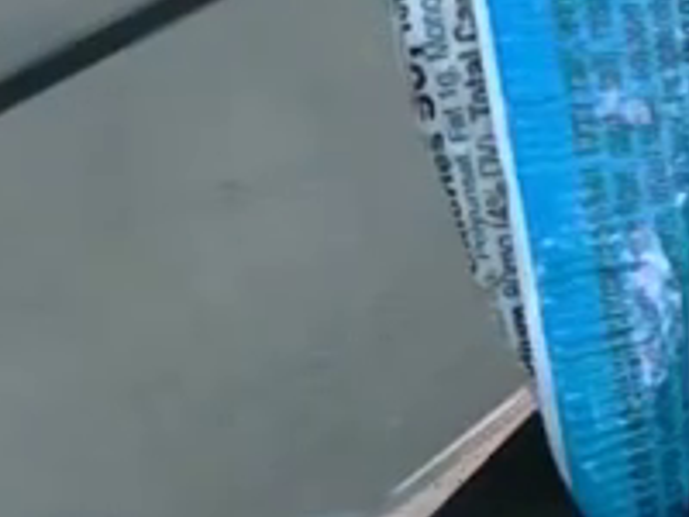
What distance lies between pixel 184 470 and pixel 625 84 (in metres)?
1.372

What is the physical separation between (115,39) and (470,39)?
1941mm

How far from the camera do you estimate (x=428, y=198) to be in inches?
64.70

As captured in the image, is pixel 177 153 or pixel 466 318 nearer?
pixel 466 318

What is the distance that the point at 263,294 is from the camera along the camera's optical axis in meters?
1.564

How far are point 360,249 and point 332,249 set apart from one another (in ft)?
0.127

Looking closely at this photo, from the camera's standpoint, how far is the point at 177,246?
1.637 m

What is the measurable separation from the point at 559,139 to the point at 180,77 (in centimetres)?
183.3

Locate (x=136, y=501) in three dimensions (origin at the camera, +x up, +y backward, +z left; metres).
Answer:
(-0.290, -1.386, 0.242)

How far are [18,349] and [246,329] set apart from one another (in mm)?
297

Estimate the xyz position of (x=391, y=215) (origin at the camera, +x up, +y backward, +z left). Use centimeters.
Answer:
(6.2, -163.2, -7.2)

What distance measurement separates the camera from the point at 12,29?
198.4 centimetres

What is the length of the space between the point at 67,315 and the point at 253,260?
0.256 m

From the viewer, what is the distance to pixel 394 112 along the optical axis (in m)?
1.766

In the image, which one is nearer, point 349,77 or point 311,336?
point 311,336

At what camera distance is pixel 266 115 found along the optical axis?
1.788 m

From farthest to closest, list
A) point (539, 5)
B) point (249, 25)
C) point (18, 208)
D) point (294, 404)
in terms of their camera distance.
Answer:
point (249, 25), point (18, 208), point (294, 404), point (539, 5)

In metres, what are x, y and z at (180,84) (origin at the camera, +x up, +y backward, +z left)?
(0.279, -1.855, 0.254)

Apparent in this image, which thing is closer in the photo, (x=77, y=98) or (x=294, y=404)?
(x=294, y=404)

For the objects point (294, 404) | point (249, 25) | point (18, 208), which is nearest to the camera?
point (294, 404)

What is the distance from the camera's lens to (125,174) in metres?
1.740

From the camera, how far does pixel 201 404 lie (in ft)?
4.792

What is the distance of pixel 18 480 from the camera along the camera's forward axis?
142.4 cm
